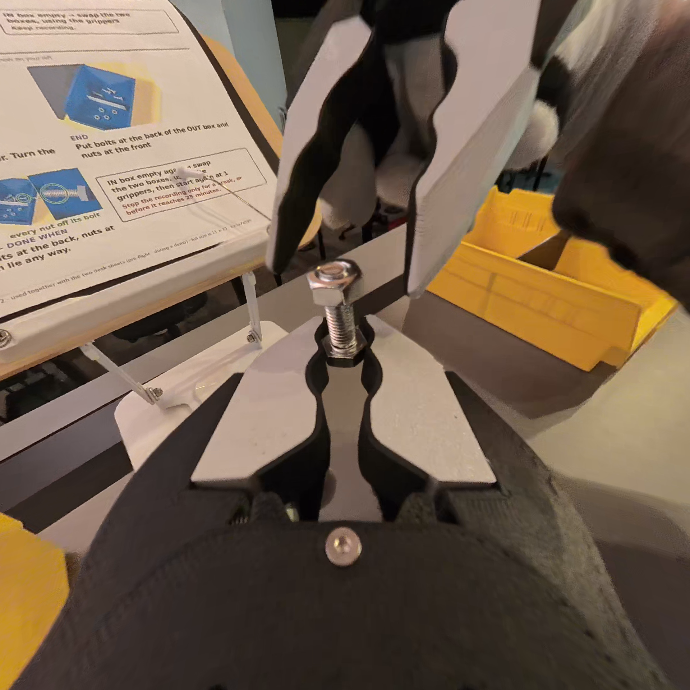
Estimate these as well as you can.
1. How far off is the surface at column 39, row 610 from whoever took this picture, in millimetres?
About 184 millimetres
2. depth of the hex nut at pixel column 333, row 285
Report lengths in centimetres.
About 8.6 centimetres
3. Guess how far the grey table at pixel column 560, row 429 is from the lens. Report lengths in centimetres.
About 28.0 centimetres
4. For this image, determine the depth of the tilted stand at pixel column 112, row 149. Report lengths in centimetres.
About 22.9 centimetres
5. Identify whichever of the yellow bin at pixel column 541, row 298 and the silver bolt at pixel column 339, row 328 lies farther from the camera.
The yellow bin
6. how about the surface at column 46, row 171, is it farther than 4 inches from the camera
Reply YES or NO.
YES
